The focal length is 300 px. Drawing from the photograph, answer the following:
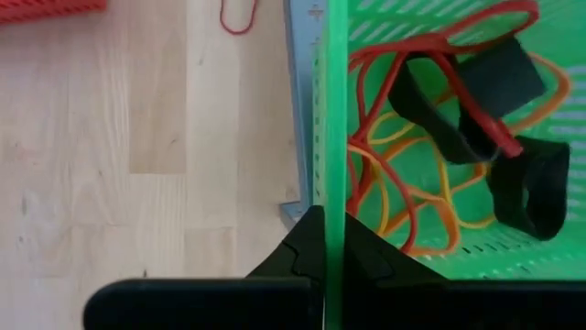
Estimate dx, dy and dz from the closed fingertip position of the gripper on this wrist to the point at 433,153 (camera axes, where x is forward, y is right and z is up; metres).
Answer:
(0.056, 0.067, 0.026)

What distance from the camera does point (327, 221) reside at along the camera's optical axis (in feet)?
0.247

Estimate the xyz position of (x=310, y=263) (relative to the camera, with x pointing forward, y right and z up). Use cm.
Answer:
(6.3, 0.3, -2.1)

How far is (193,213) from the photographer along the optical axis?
276 millimetres

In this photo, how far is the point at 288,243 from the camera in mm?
73

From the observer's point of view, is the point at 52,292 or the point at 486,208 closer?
the point at 486,208

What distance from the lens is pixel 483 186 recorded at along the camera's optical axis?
17.4 centimetres

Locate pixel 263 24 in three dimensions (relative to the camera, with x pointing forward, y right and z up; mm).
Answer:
(280, -30, 134)

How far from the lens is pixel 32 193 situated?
0.246 metres

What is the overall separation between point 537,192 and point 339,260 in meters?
0.150

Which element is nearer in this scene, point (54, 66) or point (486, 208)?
point (486, 208)

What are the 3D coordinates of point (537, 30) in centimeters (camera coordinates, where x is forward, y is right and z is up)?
(16.1, 13.3, 7.4)

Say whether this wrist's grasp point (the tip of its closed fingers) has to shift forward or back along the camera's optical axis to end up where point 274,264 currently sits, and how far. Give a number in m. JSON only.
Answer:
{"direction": "back", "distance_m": 0.046}

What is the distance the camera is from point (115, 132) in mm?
258

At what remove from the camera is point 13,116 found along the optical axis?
0.240m

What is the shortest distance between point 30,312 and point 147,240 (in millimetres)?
109

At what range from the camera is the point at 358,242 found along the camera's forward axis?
2.92 inches

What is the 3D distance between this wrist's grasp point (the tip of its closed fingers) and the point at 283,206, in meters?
0.187

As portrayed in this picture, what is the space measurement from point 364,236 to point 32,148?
291 millimetres

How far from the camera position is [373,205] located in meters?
0.163

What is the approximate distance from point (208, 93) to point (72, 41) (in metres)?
0.116

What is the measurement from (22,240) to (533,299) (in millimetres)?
336

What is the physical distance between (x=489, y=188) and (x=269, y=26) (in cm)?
22.9

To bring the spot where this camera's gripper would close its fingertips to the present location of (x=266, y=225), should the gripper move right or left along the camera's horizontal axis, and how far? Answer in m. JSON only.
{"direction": "left", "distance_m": 0.038}

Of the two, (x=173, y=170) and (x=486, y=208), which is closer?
(x=486, y=208)
